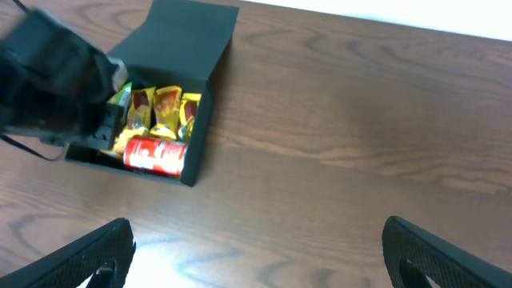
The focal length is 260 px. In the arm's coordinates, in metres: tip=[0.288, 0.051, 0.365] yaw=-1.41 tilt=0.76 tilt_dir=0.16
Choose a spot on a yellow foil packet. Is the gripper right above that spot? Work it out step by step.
Yellow foil packet: at (168, 97)
Going straight down, the gripper lands at: (254, 232)
Error right in the image ≈ -0.163 m
Error up in the image ≈ 0.237 m
Image right, in the arm's axes = (cos(yaw), sin(yaw)) = (cos(-1.41), sin(-1.41)) = (0.160, -0.987)
Image up, in the arm's axes = (-sin(yaw), cos(yaw)) = (0.987, 0.160)
Move = error right · image right + error up · image up = -0.163 · (0.160, -0.987) + 0.237 · (0.987, 0.160) = (0.208, 0.199) m
New position = tip + move = (0.288, 0.051) + (0.208, 0.199) = (0.496, 0.250) m
Distance to move = √(0.208² + 0.199²) = 0.288 m
Lined up (within 0.02 m)? 0.288 ≥ 0.02, so no
